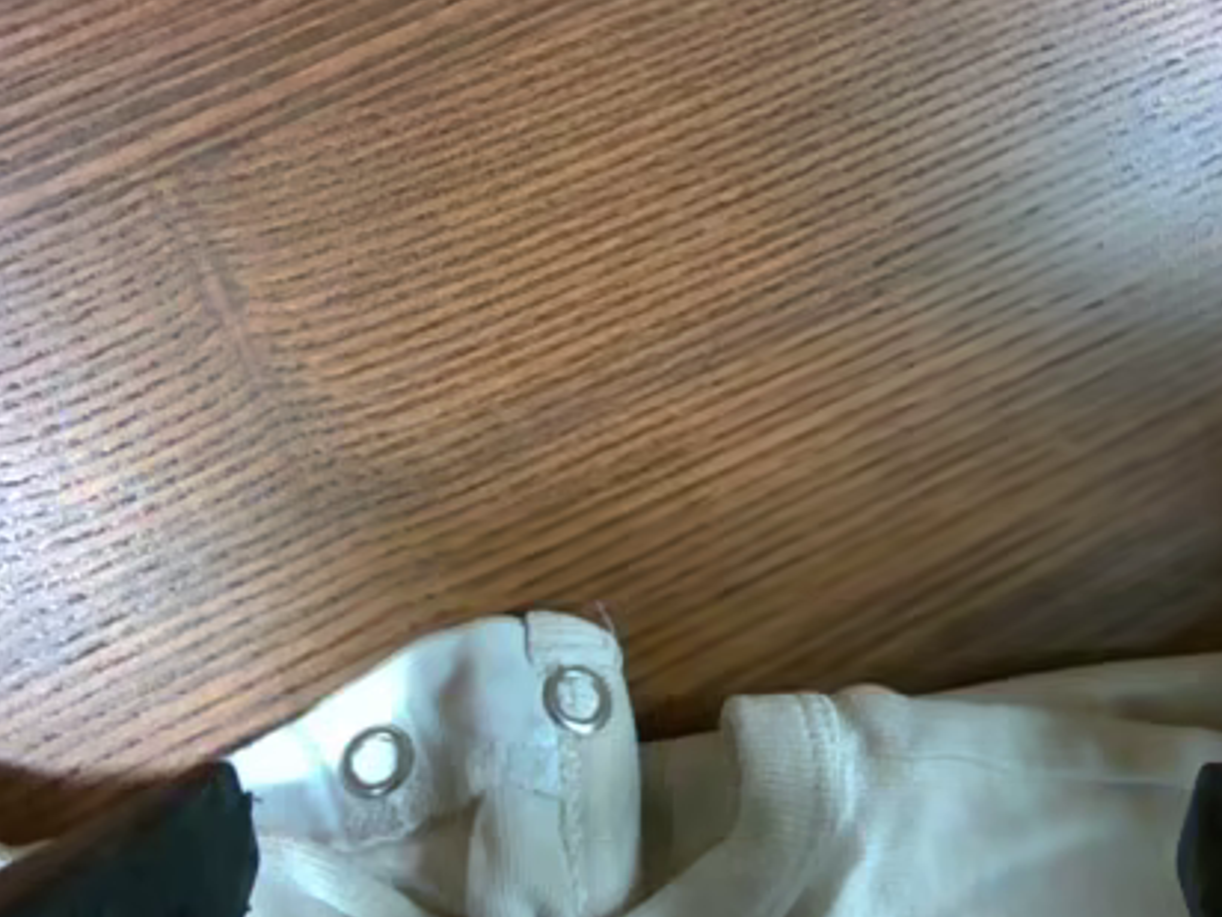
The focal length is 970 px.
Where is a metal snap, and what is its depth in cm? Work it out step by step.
Location: (576, 692)
Edge pixels: (551, 673), (604, 726)
Size in pixels = sqrt((604 - 551)^2 + (726 - 673)^2) = 75 px
Actual size: about 1.0 cm
Distance = focal length * actual size / size in pixels = 970 * 1.0 / 75 = 12.9 cm
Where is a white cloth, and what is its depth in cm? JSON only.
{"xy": [885, 844], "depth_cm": 13.3}
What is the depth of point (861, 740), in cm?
13.2
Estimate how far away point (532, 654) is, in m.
0.132
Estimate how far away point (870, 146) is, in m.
0.138
